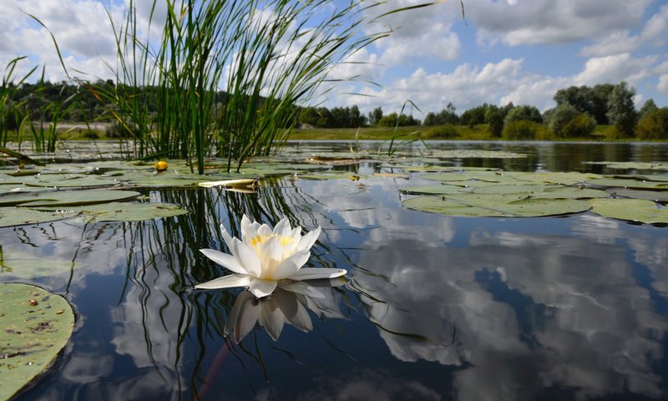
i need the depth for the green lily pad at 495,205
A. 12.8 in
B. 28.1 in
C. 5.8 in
B
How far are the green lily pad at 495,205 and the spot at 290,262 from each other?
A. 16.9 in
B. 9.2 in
A
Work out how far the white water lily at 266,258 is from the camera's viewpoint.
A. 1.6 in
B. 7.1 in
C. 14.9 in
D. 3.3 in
C
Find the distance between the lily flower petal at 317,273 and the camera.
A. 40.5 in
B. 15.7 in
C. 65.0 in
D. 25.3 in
B
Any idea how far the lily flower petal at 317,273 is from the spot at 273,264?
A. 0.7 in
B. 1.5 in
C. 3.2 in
B
